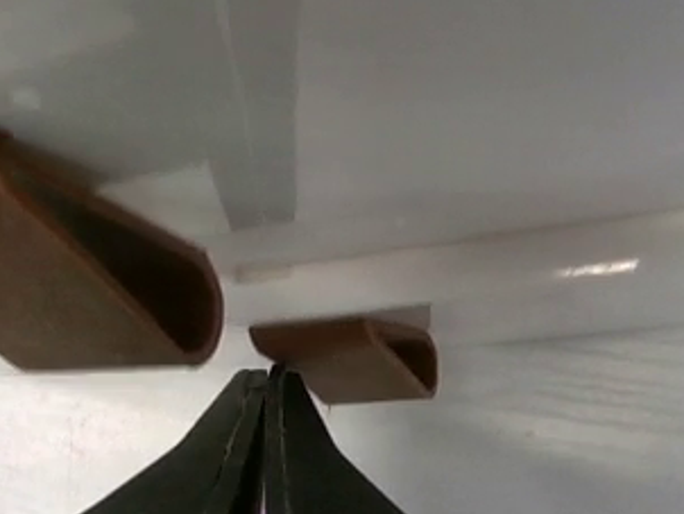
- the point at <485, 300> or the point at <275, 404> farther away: the point at <485, 300>
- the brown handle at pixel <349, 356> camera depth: 6 inches
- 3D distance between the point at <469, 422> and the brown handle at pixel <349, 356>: 2 inches
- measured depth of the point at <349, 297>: 6 inches
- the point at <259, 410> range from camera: 5 inches
